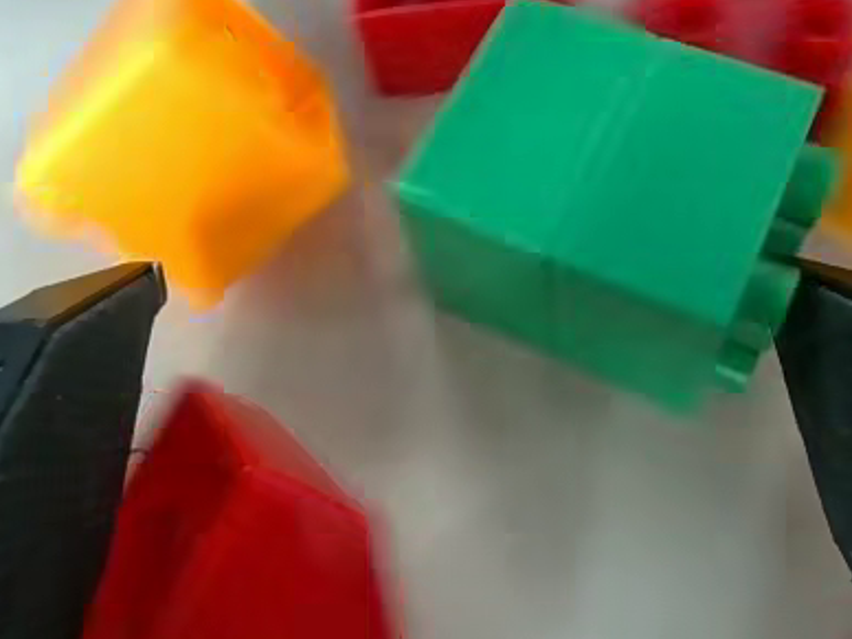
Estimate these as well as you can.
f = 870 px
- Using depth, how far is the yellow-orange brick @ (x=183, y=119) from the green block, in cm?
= 5.3
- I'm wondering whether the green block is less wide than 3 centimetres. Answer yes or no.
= No
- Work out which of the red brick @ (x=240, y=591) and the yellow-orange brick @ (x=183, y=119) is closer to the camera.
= red brick
